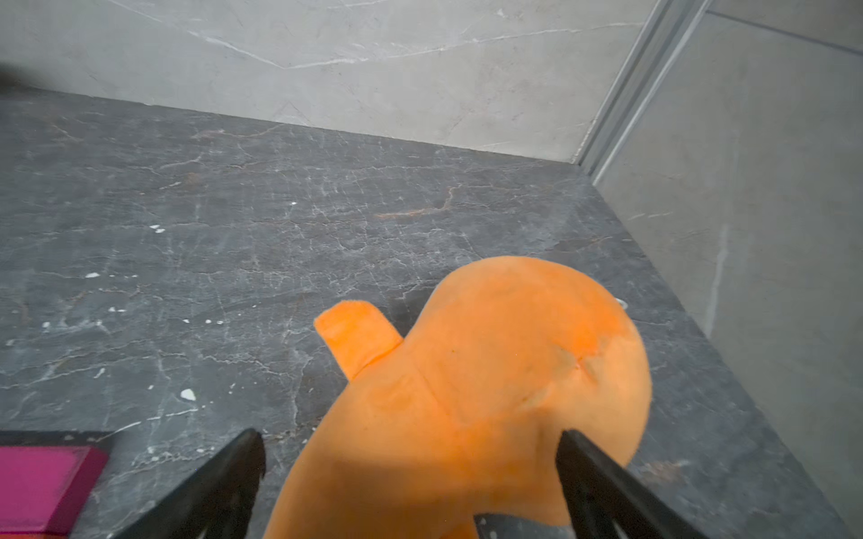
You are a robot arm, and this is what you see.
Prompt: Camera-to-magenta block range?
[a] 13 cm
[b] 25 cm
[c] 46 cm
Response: [a]

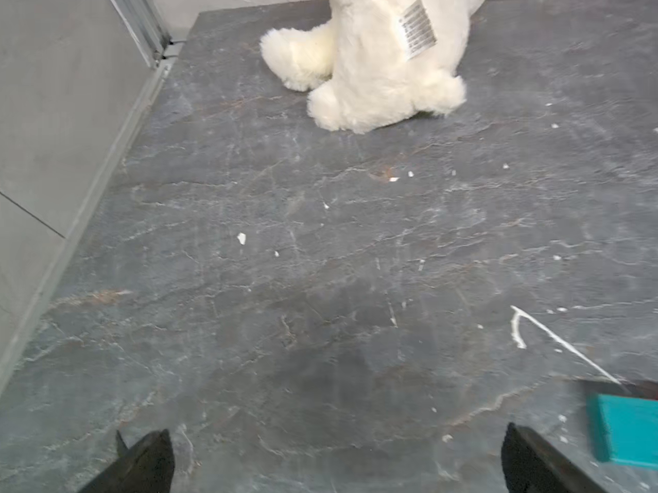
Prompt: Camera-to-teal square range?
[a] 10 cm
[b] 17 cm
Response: [b]

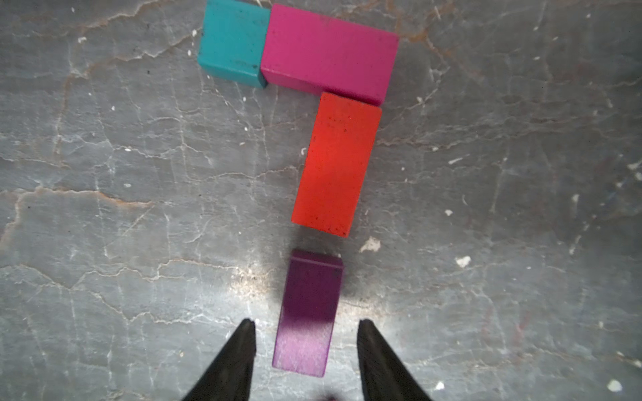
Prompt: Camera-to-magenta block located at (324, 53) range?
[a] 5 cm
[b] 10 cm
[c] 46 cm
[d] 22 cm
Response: [b]

